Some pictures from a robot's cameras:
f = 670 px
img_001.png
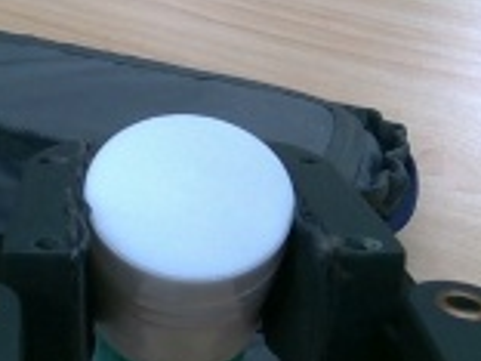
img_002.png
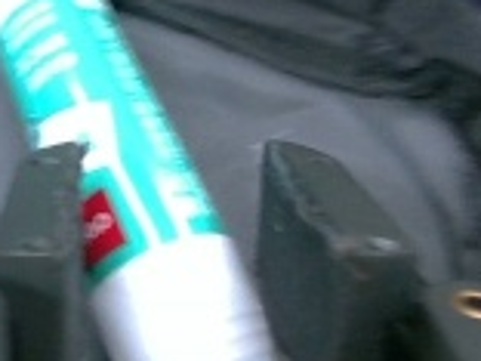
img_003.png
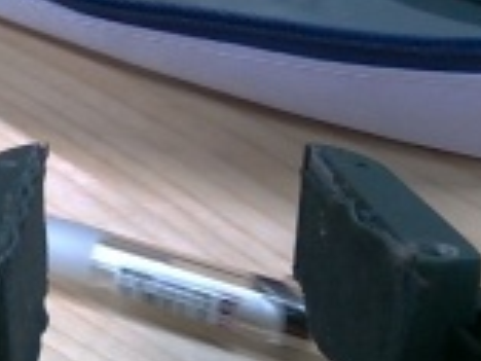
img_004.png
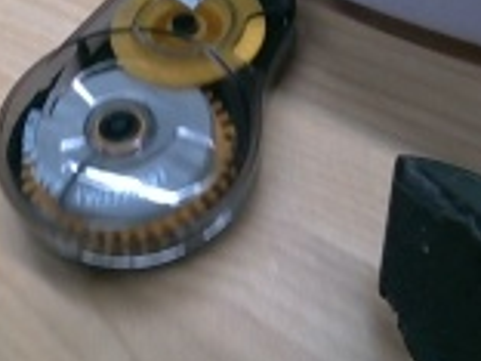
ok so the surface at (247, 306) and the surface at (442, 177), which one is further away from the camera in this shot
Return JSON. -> {"estimate": "surface at (247, 306)"}
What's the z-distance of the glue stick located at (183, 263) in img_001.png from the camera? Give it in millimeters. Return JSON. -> {"estimate_mm": 80}
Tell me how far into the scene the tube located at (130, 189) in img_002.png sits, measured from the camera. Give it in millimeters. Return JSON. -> {"estimate_mm": 94}
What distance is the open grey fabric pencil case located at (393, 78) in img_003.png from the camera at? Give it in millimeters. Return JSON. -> {"estimate_mm": 129}
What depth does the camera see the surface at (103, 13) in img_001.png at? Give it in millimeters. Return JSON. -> {"estimate_mm": 323}
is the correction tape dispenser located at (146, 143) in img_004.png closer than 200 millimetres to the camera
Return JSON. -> {"estimate": true}
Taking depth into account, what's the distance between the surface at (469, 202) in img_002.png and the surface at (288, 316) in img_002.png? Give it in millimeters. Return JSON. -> {"estimate_mm": 63}
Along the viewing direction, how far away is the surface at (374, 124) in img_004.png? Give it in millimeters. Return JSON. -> {"estimate_mm": 135}
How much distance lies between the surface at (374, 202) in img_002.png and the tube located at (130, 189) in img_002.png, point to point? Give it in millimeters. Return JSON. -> {"estimate_mm": 32}
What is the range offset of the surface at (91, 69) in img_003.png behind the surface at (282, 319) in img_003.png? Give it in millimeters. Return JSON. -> {"estimate_mm": 43}
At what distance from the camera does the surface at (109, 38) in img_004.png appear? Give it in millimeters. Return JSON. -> {"estimate_mm": 130}
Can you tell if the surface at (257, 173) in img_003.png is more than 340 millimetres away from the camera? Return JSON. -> {"estimate": false}
